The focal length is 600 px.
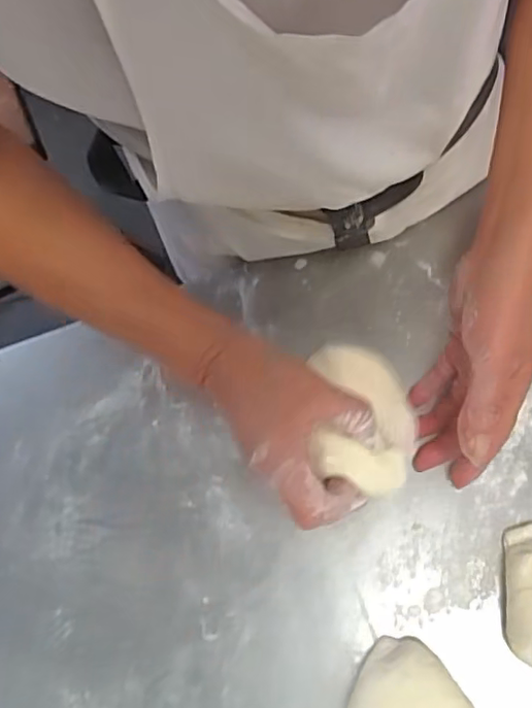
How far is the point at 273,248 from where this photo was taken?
0.495m

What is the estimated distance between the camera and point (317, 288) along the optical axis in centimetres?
51.7

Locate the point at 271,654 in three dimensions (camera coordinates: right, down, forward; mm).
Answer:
(8, 215, 424)

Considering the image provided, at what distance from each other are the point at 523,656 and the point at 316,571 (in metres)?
0.156

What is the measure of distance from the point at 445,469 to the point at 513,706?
169 mm

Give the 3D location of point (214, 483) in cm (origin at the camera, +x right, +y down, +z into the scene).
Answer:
(-3.3, 10.1, 47.4)

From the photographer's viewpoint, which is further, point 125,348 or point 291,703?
point 125,348

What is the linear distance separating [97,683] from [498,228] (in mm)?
413

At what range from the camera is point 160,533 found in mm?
471

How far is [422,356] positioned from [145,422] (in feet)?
0.745

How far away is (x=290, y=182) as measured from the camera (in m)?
0.347

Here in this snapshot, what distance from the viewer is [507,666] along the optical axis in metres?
0.379

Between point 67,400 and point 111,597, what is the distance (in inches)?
6.27

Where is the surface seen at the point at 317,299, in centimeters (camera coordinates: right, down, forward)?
(4.9, -4.4, 51.4)

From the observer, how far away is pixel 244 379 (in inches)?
15.37

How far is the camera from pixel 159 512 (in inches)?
18.75

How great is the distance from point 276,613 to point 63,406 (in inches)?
9.35

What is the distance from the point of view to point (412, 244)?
0.507 meters

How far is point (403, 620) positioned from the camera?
0.407 metres
